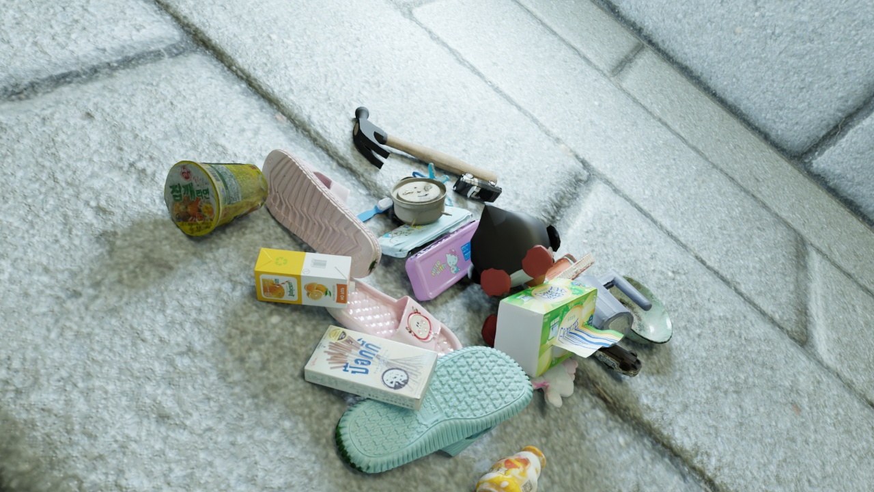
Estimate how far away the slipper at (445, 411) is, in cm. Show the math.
Opposite edges: (344, 460), (519, 365)
Physical span across the view ~ 25.6 cm
Span in pixels = sqrt((519 - 344)**2 + (460 - 365)**2) = 199 px
Focal length ~ 630 px
Distance = focal length * physical span / span in pixels = 630 * 25.6 / 199 = 81.0 cm
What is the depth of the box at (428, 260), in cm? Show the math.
Opposite edges: (385, 255), (470, 211)
Physical span across the view ~ 15.6 cm
Span in pixels = sqrt((470 - 385)**2 + (255 - 211)**2) = 96 px
Distance = focal length * physical span / span in pixels = 630 * 15.6 / 96 = 102.4 cm
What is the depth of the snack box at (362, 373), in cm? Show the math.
Opposite edges: (312, 352), (429, 381)
Physical span across the view ~ 15.0 cm
Span in pixels = sqrt((429 - 312)**2 + (381 - 352)**2) = 121 px
Distance = focal length * physical span / span in pixels = 630 * 15.0 / 121 = 78.1 cm
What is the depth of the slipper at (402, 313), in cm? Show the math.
Opposite edges: (328, 307), (455, 350)
Physical span across the view ~ 18.7 cm
Span in pixels = sqrt((455 - 328)**2 + (350 - 307)**2) = 134 px
Distance = focal length * physical span / span in pixels = 630 * 18.7 / 134 = 87.9 cm
